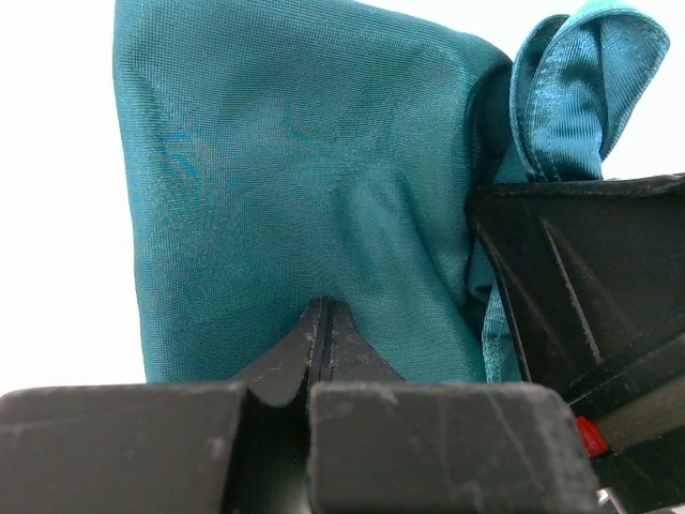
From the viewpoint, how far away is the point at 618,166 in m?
0.230

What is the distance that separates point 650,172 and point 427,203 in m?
0.189

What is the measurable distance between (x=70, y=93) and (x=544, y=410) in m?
0.117

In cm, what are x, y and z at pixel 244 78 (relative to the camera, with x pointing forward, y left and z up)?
(11.2, 2.7, 4.9)

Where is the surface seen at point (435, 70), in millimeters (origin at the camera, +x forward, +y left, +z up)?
(131, -28, 60)

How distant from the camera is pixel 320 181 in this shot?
13.1cm

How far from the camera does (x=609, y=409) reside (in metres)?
0.079

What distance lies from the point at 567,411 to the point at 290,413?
30 mm

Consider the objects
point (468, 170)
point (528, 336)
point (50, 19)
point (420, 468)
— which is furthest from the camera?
point (468, 170)

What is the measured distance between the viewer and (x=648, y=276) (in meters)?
0.088

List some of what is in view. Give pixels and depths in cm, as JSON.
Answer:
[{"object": "cloth", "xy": [300, 182], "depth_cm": 12.8}]

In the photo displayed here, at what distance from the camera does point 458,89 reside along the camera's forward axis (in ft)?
0.438

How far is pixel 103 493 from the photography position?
0.029 meters

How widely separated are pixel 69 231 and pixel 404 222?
10.0 cm

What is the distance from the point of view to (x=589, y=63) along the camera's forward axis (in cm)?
11.4

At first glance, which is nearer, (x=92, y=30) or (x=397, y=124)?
(x=92, y=30)

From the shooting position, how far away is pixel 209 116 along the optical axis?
11.1cm

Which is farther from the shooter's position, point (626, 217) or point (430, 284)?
point (430, 284)
